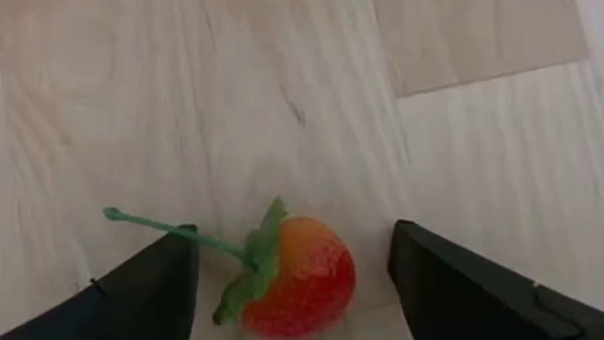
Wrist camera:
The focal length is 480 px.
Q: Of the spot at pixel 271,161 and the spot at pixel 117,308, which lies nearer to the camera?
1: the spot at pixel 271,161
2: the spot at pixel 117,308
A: 2
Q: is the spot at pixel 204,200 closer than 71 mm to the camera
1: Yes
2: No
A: 2
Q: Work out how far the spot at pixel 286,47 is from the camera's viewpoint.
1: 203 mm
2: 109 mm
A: 2
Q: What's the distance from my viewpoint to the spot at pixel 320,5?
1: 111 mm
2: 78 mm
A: 1
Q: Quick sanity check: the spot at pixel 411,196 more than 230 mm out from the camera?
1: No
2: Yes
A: 1
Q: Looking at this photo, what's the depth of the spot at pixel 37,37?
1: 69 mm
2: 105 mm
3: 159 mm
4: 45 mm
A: 2
